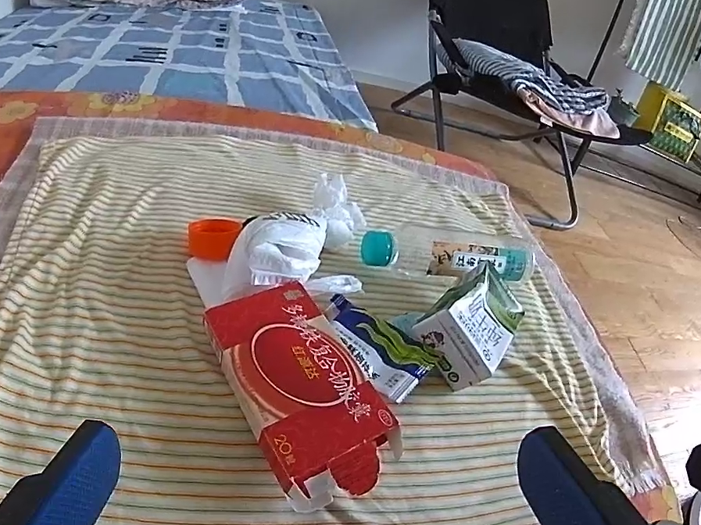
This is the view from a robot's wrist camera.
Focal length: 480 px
### distance the striped cloth near (x=94, y=328) and the red box near (x=320, y=423)
[mm] No need to be exact. Spell it out.
One hundred seventy-nine millimetres.

### What gripper opening do I need for the red box? [mm] No need to be exact. Spell it out.
Seventy-eight millimetres.

### camera to the striped cloth near (x=94, y=328) distance pls
[mm] No need to be exact. Spell it out.
Three hundred twenty-eight millimetres.

